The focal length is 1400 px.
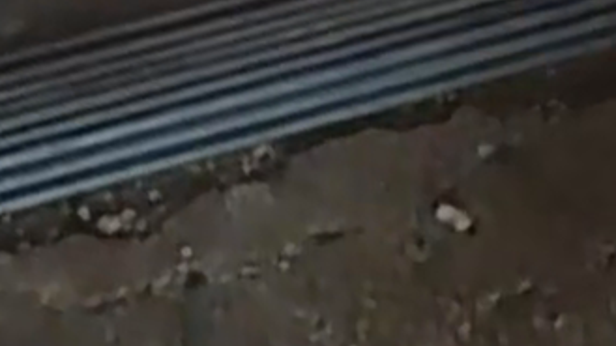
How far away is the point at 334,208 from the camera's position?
741 mm

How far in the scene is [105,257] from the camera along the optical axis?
0.731 m

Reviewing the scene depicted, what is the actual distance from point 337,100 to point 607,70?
0.531 ft

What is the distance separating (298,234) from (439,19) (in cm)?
19.7

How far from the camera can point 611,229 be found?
28.30 inches

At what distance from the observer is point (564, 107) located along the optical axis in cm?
80.0

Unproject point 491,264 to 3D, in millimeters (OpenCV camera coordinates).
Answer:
(93, 47, 703)

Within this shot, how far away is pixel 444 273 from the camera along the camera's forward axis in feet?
2.311

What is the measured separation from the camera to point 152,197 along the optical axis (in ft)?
2.535

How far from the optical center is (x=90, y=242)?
0.742 metres

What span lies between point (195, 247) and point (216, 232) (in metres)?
0.014

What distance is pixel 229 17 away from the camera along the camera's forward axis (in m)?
0.853

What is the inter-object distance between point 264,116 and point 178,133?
51 millimetres

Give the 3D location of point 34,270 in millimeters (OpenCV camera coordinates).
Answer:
(-139, 50, 728)

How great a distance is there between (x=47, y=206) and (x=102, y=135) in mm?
51

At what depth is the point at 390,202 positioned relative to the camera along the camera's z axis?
2.444 ft

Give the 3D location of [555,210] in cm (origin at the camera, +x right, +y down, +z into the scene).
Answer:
(13.1, 2.0, 73.4)

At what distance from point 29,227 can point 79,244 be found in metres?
0.041
